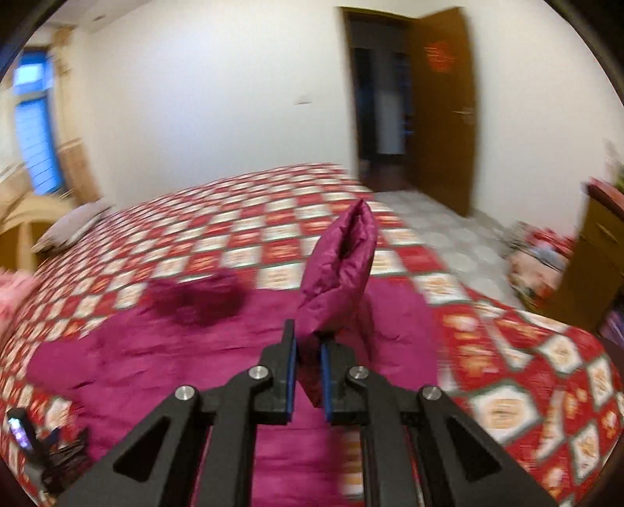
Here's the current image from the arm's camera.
pixel (328, 350) depth value = 0.10 meters.
larger camera distance pixel (327, 149) or pixel (212, 232) = Pixel (327, 149).
more distant of pixel (352, 109) / pixel (448, 250) = Pixel (352, 109).
more distant of pixel (403, 334) / pixel (435, 195) = Pixel (435, 195).
real distance pixel (448, 250) to pixel (328, 350) = 1.60 meters.
dist pixel (212, 232) to pixel (352, 109) = 1.78 meters.
